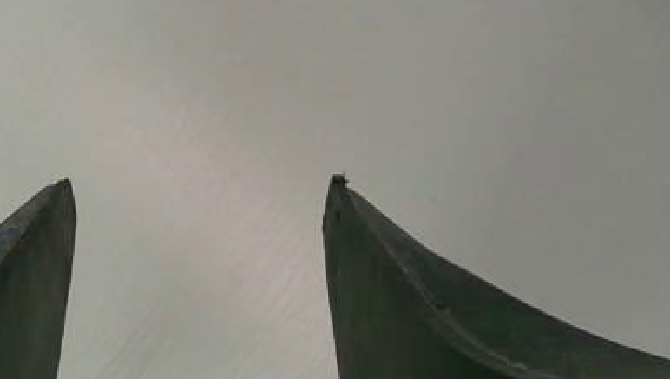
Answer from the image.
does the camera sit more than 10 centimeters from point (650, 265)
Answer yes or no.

yes

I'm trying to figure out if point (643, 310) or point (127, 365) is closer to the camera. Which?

Should be point (643, 310).

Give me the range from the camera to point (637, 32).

23.1 centimeters from the camera.

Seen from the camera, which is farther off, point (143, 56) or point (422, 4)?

Point (143, 56), it's more distant.

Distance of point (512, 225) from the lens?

Somewhere near 25.1 centimeters.

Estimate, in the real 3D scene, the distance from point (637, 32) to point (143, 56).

It comes to 18.5 centimeters.

